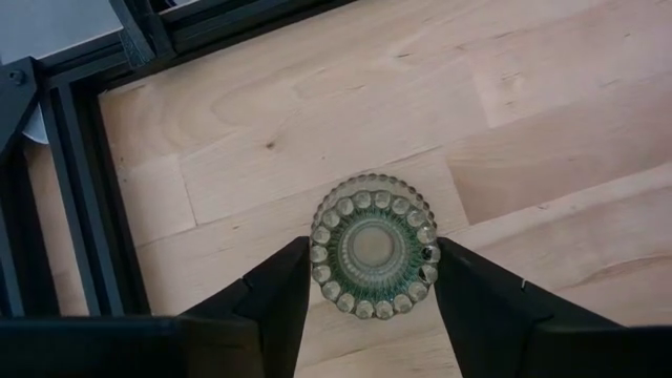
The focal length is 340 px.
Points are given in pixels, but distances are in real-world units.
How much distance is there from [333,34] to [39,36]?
185 millimetres

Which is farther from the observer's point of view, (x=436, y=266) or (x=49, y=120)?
(x=49, y=120)

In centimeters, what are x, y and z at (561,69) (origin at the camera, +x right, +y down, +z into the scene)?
(12.4, -6.9, 18.8)

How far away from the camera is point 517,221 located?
18.5 cm

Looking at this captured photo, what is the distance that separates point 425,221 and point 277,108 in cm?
13.2

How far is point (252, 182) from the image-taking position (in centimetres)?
19.9

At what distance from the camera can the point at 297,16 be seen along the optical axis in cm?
20.1

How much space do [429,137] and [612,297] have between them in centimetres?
12.8

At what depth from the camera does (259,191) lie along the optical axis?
19.9 cm

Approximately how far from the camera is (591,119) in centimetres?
18.5

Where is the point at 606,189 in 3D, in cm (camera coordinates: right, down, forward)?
(14.4, -0.2, 18.2)

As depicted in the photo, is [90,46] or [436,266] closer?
[436,266]

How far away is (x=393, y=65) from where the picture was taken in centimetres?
19.7

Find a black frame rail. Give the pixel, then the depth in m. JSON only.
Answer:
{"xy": [63, 189], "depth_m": 0.187}

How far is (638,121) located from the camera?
18.3 centimetres

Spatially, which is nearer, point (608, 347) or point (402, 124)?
point (608, 347)

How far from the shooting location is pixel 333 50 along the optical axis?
200 millimetres

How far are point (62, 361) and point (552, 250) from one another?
0.676ft
